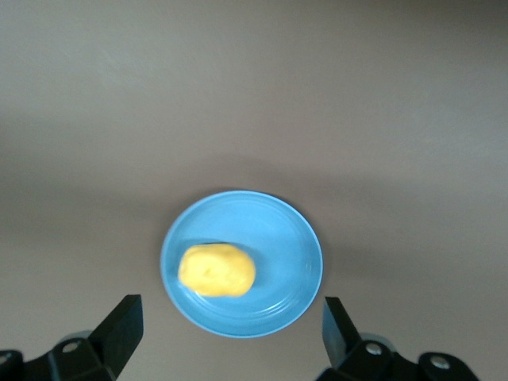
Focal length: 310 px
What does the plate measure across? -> 207 millimeters
